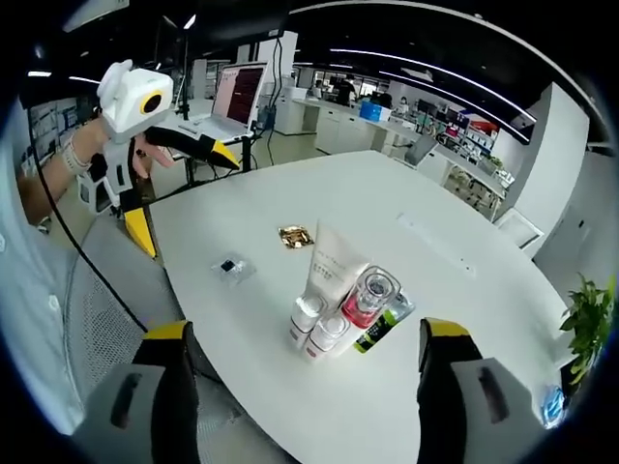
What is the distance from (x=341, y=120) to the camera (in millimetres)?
2598

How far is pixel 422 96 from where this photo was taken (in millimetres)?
4080

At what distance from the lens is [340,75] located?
460.5cm

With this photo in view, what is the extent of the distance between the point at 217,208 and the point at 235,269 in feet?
0.670

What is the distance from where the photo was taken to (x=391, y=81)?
427.7 centimetres

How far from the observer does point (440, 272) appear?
419mm

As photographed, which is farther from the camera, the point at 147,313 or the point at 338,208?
the point at 338,208

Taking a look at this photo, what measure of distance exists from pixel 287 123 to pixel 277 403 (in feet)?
12.646

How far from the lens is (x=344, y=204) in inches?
22.66

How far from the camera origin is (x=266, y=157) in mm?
2605

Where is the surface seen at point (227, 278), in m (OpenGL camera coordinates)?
(-0.139, -0.082, -0.331)

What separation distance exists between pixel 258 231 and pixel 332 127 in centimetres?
286.0

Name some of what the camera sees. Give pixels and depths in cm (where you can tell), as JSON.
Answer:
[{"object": "gold packet", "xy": [295, 237], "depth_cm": 44.0}, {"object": "white tube", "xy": [335, 266], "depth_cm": 18.8}, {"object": "mesh chair", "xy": [106, 329]}, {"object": "small clear sachet", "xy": [232, 266]}, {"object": "white oval table", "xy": [435, 242], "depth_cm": 51.0}, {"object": "laptop", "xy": [232, 101], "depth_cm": 57.7}]

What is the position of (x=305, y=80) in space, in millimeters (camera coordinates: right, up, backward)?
(-69, 4539, -4902)

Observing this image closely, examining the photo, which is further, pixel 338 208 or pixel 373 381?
pixel 338 208

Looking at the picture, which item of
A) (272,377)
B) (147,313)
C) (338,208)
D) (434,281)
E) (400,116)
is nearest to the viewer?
(272,377)

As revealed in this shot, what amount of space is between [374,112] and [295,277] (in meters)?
2.785

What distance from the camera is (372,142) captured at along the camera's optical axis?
8.851 feet
